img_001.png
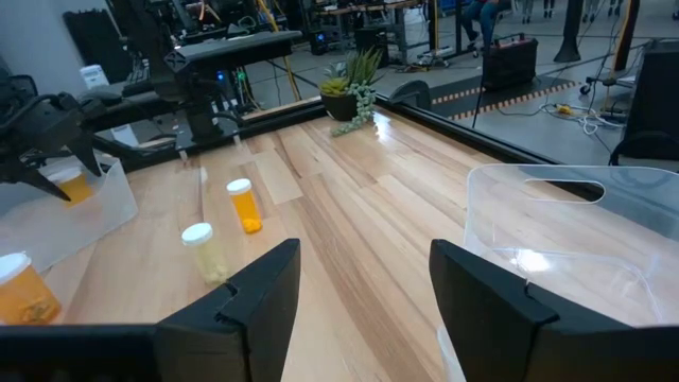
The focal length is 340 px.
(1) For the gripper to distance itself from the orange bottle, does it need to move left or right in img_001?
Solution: Right
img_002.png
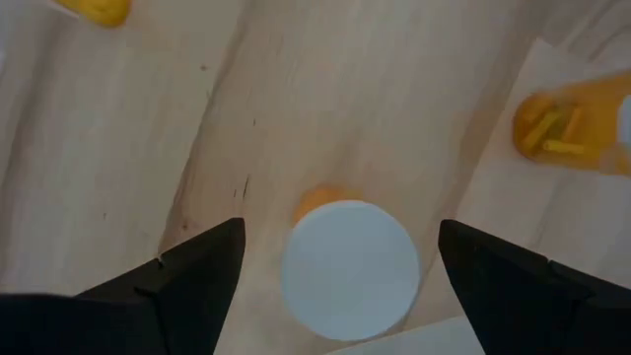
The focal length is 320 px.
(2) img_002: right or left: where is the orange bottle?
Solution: Right
